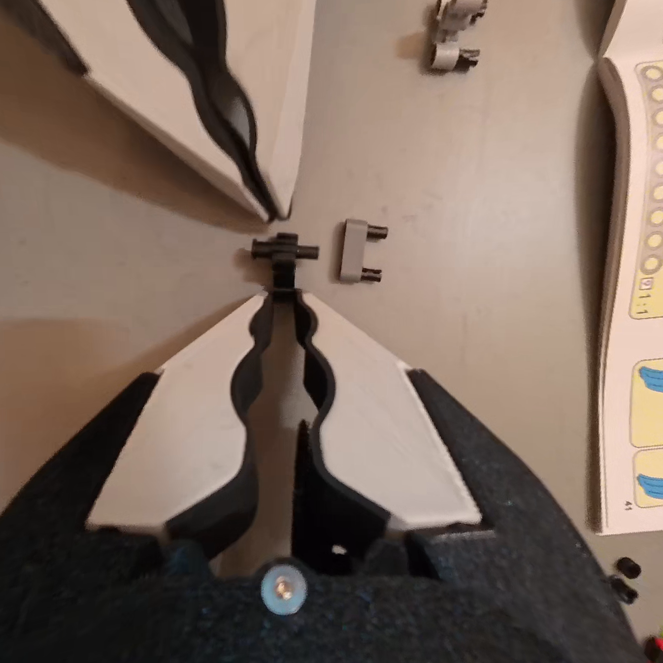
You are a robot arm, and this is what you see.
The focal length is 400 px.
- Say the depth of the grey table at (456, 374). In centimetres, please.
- Approximately 16.8 centimetres.
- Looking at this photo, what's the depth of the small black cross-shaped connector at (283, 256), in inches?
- Close to 5.6 inches.
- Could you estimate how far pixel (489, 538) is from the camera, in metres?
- It's about 0.064 metres away.
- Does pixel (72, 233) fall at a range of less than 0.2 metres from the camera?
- Yes.
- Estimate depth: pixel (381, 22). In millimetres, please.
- 148 millimetres.
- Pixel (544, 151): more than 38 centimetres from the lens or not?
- No.
